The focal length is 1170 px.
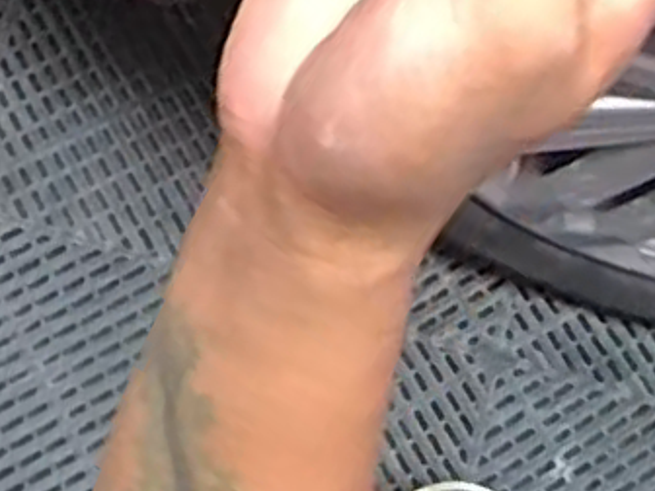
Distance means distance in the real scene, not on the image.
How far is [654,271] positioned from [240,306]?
1.661 feet

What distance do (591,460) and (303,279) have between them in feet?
1.96

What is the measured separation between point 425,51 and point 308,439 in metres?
0.13

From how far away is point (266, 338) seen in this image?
0.983ft

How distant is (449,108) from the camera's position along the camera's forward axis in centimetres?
23.9

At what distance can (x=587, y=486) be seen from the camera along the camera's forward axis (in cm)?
82.6

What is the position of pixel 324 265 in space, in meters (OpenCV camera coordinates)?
(-0.001, 0.005, 0.281)

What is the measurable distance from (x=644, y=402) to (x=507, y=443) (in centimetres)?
10.5

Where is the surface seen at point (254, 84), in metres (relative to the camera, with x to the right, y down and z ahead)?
(-0.018, -0.039, 0.284)

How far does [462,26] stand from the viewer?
0.770 ft

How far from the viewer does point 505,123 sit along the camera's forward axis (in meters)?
0.25

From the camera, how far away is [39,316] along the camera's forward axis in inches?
31.61

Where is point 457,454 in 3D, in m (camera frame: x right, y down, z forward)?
(0.090, 0.146, 0.822)

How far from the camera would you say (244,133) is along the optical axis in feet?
0.94

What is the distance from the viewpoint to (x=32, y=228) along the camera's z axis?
0.82m

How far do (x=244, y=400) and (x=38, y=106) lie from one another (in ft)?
1.88

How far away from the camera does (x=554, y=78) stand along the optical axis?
245mm
